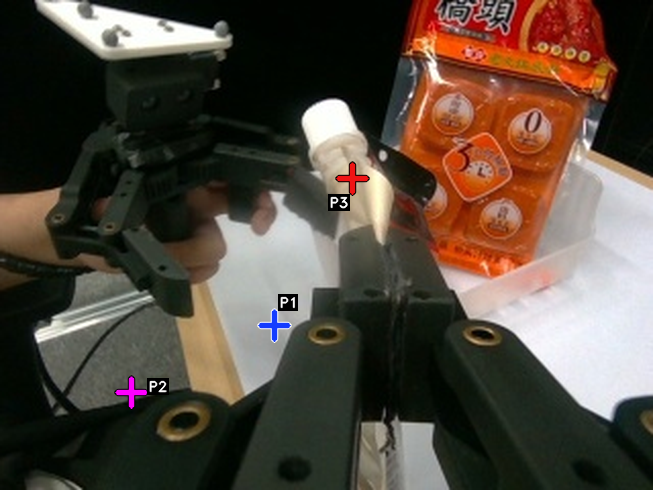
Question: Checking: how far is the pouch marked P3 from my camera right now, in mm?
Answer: 115 mm or so.

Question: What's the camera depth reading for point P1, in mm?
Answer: The camera is 403 mm from point P1.

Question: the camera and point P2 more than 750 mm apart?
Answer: yes

